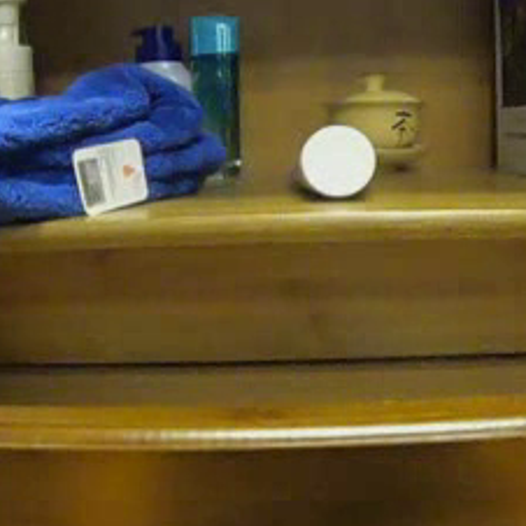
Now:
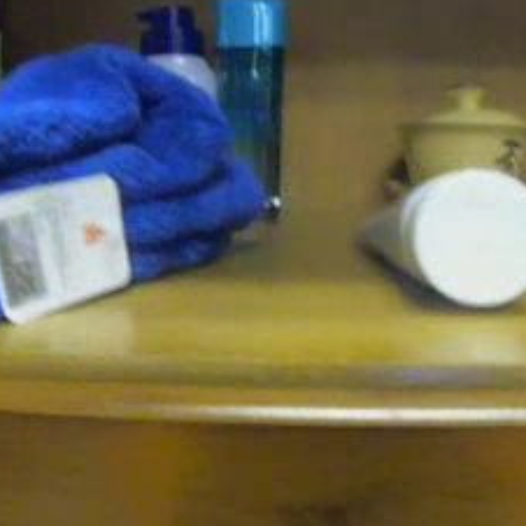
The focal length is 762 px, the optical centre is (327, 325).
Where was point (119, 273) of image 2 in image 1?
[142, 193]
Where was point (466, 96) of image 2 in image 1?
[372, 81]
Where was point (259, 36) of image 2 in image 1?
[221, 46]
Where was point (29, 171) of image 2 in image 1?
[94, 135]
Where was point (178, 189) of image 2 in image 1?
[173, 147]
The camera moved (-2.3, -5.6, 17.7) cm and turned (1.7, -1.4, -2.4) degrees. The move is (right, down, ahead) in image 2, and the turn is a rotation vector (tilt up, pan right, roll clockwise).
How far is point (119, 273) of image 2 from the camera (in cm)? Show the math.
In image 1: (142, 193)
Lens distortion: too large to triangulate
Depth ~ 23.2 cm
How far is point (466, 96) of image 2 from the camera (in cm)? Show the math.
In image 1: (372, 81)
Lens distortion: too large to triangulate
Depth ~ 42.9 cm
